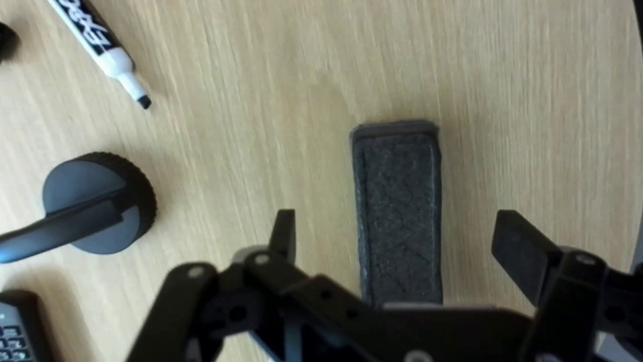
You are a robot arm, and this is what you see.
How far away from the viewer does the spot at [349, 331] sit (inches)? About 3.1 inches.
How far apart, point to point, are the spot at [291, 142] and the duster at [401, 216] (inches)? About 3.2 inches.
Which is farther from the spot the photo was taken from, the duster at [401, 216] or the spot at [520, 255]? The duster at [401, 216].
